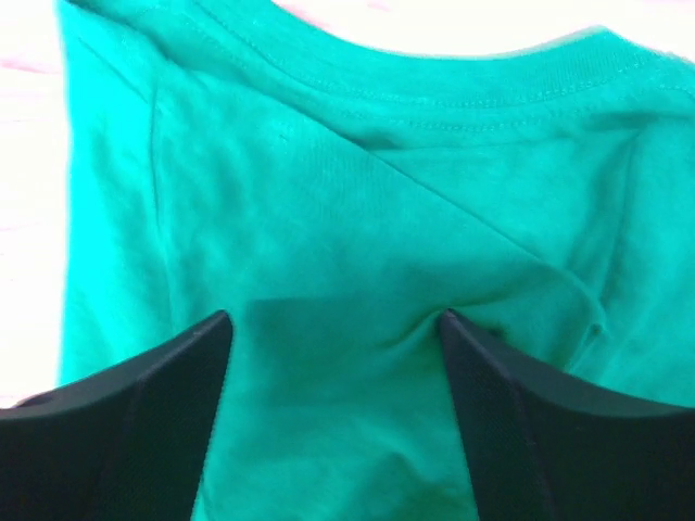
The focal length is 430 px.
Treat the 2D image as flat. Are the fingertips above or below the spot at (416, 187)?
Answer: below
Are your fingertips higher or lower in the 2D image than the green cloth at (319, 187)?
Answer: lower
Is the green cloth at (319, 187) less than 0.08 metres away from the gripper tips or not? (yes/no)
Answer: yes
